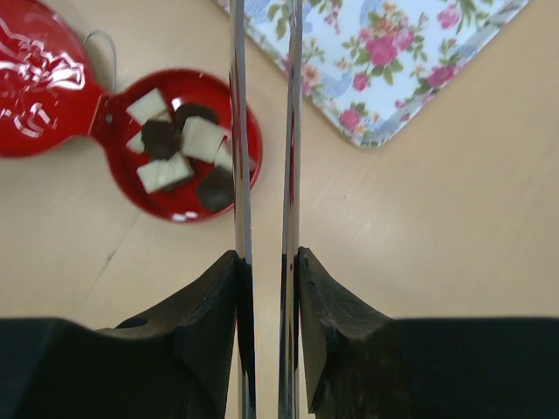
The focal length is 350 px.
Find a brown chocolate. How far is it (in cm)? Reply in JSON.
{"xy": [216, 188], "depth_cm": 24.5}
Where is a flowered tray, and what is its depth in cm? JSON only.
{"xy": [379, 57], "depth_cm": 27.6}
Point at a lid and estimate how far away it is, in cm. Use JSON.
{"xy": [49, 91], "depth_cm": 23.9}
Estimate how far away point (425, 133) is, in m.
0.289
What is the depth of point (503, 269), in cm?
30.9
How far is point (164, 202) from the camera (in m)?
0.260
